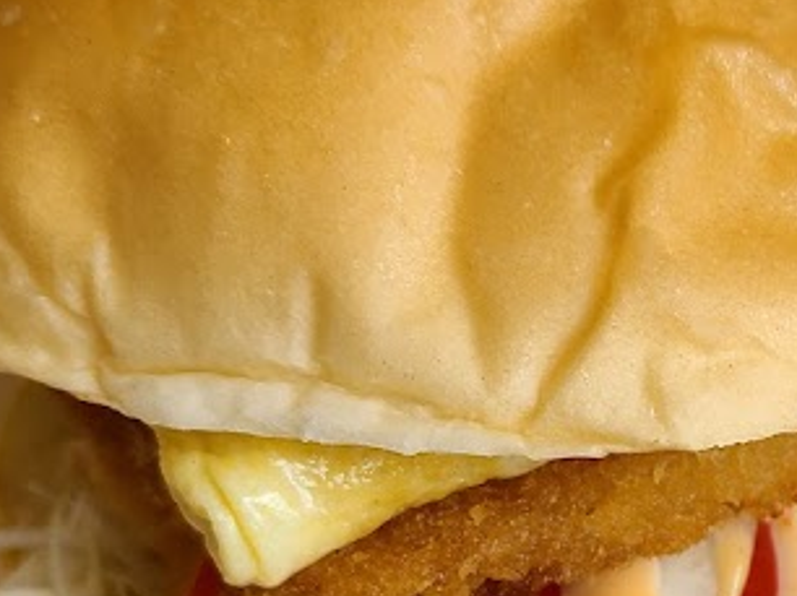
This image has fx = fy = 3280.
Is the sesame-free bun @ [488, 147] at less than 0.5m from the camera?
yep

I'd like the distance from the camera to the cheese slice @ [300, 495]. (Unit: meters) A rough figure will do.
0.27m

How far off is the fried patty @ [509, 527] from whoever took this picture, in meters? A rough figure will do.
0.28m

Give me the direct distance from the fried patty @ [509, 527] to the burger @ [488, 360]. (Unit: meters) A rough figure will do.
0.02m

